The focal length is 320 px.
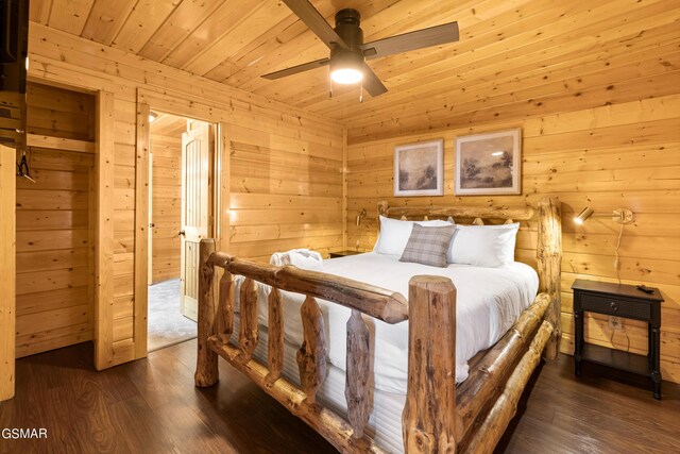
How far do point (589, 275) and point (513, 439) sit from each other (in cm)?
171

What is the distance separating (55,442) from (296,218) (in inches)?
108

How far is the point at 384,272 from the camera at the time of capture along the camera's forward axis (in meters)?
2.38

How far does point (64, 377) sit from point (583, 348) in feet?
13.2

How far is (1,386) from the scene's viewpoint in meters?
2.04

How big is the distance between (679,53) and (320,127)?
3267 millimetres

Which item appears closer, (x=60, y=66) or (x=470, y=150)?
(x=60, y=66)

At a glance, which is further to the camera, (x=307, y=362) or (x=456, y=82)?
(x=456, y=82)

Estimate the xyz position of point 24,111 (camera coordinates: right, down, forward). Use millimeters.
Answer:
(-887, -326, 905)

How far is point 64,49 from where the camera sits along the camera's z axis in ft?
7.54

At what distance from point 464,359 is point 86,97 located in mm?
3635

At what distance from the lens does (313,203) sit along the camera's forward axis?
4.14 m

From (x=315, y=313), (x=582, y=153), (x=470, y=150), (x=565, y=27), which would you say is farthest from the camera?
(x=470, y=150)

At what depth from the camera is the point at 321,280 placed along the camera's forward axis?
137 cm

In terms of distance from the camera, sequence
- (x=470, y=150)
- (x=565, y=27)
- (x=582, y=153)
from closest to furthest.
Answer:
1. (x=565, y=27)
2. (x=582, y=153)
3. (x=470, y=150)

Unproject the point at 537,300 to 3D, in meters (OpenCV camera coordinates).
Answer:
(1.59, 0.59, 2.59)

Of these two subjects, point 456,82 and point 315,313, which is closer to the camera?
point 315,313

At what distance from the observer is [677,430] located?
185 cm

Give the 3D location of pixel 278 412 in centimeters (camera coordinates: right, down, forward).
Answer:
(-38, 114, 198)

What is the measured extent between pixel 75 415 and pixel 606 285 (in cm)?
378

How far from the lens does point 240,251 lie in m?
3.40

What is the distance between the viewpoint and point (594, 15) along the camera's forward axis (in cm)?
192

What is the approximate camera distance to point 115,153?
2545 millimetres
